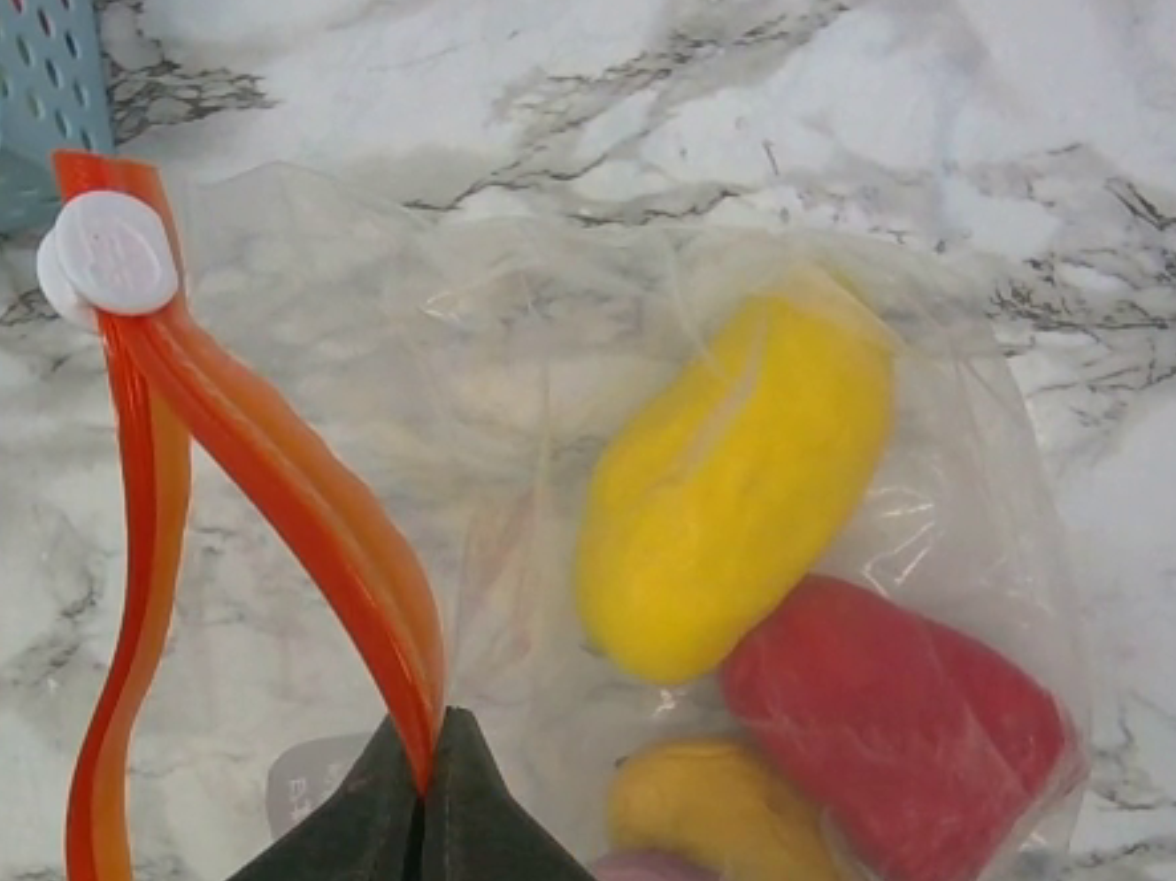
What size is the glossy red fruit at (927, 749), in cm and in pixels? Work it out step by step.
Physical size ~ 8.2 cm
Opposite edges: (784, 602), (1011, 834)
Size in pixels = sqrt((1011 - 784)**2 + (834 - 602)**2) = 325 px
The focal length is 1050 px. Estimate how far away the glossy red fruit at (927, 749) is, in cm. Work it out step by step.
Depth = focal length * physical size / size in pixels = 1050 * 8.2 / 325 = 26.5 cm
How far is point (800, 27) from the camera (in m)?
0.308
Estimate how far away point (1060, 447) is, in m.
0.306
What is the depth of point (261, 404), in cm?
12.5
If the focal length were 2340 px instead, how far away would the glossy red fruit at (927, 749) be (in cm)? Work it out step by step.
Depth = focal length * physical size / size in pixels = 2340 * 8.2 / 325 = 59.0 cm
